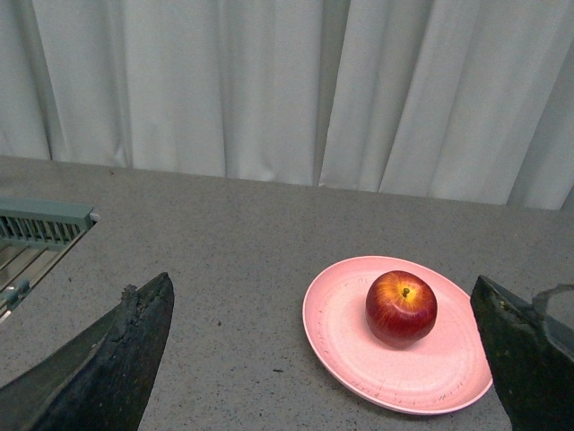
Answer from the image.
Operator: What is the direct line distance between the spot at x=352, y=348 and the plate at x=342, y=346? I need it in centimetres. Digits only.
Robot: 1.3
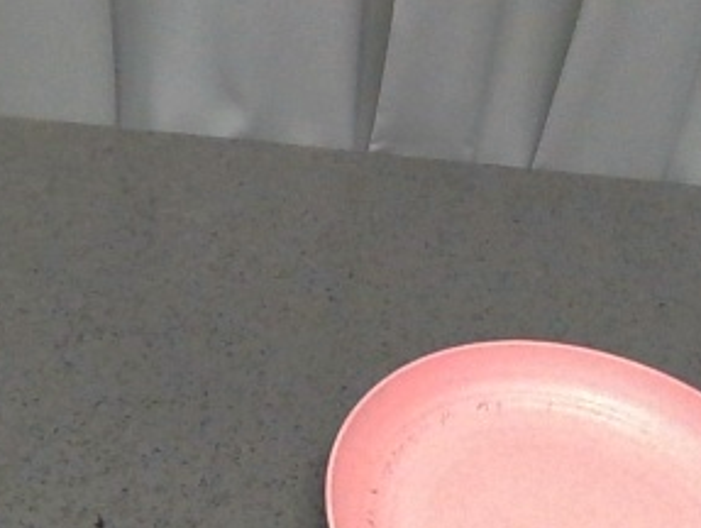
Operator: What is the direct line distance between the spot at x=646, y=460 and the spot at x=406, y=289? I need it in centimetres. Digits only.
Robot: 17.9
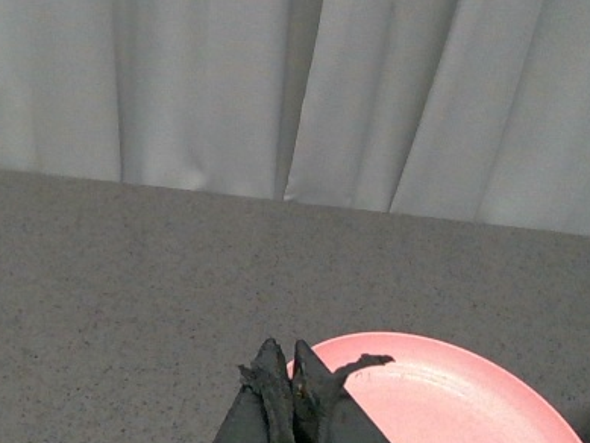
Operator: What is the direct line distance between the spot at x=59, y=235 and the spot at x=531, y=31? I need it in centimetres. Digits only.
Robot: 51.0
